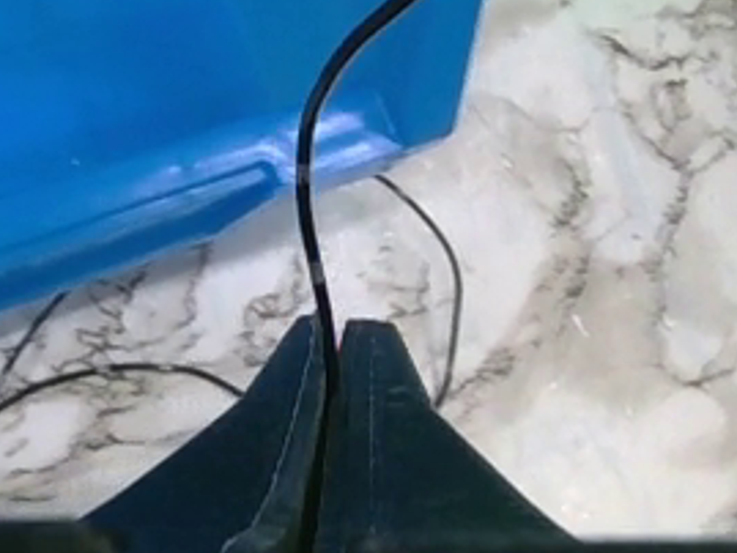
Where along the depth axis is the spot at pixel (149,316), counting from the camera?

0.24 metres

In terms of depth, which comes first from the camera: the spot at pixel (486,513) or the spot at pixel (89,236)?

The spot at pixel (486,513)

is the spot at pixel (647,220) more distant from the lens than the spot at pixel (39,453)
True or false?

True

depth from camera for the spot at pixel (116,453)

0.23 metres

Under 0.62 metres from the camera, the spot at pixel (571,381)? True or false?

True

